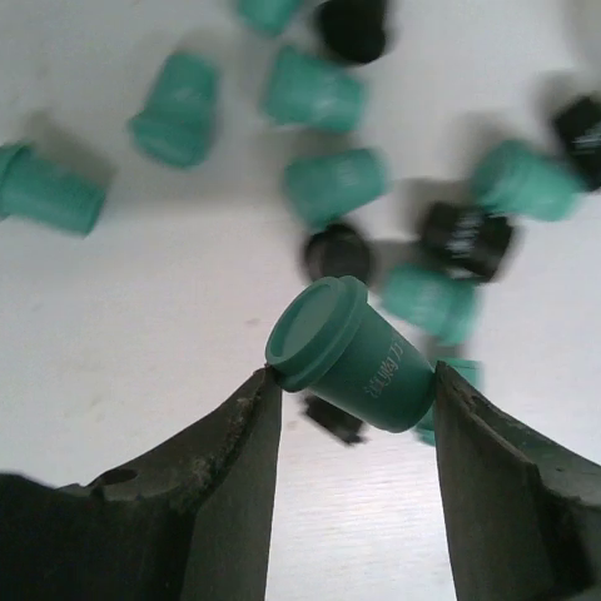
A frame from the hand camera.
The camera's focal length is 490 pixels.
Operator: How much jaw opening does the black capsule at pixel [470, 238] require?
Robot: 1.6 inches
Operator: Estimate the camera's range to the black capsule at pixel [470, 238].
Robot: 8.7 inches
